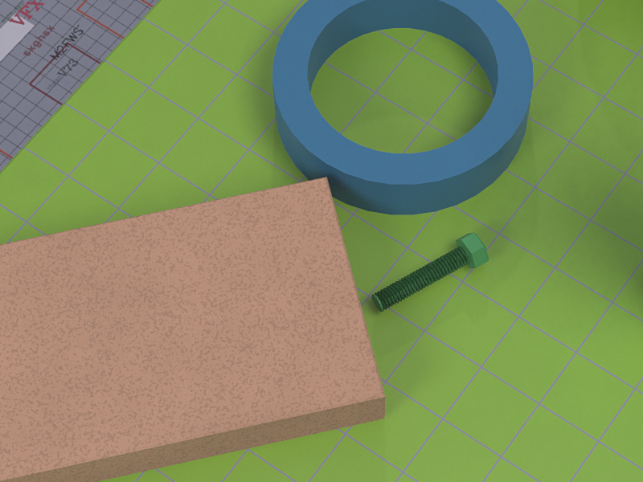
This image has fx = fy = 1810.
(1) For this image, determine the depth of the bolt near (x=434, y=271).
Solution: 69.5 cm
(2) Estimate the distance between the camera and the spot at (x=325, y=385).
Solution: 65.9 cm
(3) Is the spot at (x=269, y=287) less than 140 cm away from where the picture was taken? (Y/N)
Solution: Y
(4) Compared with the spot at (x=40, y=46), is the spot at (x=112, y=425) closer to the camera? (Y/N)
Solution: Y
